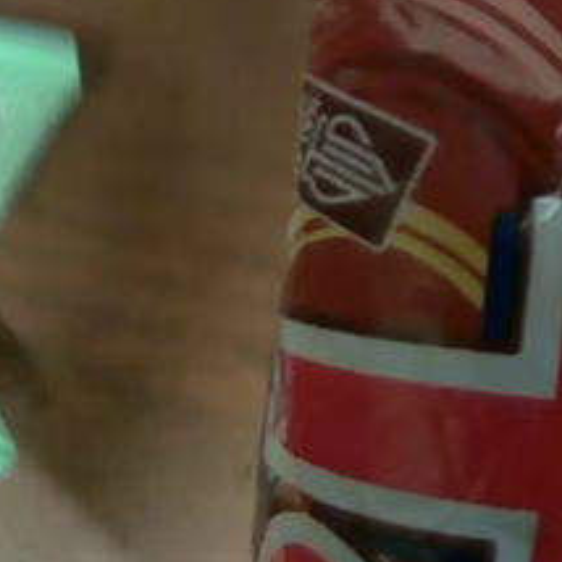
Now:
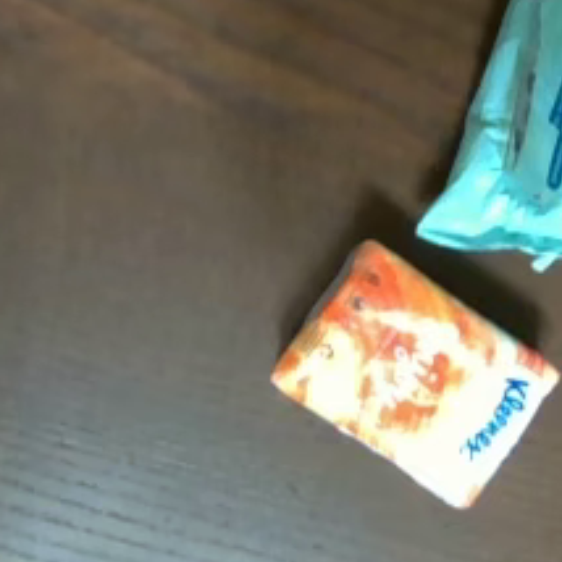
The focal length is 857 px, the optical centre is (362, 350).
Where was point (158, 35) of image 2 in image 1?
out of view
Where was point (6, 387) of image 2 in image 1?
out of view
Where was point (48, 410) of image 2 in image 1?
out of view
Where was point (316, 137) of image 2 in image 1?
out of view
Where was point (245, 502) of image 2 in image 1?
out of view
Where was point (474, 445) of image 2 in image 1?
out of view
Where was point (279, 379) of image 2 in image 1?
out of view
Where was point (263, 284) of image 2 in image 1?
out of view
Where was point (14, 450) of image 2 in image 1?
out of view
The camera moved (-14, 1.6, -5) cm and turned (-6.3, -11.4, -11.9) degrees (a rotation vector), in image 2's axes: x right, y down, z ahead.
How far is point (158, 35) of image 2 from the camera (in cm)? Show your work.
In image 1: out of view, so can't triangulate
Estimated depth ≈ 26.9 cm
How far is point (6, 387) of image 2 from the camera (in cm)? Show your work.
In image 1: out of view, so can't triangulate
Estimated depth ≈ 27.3 cm
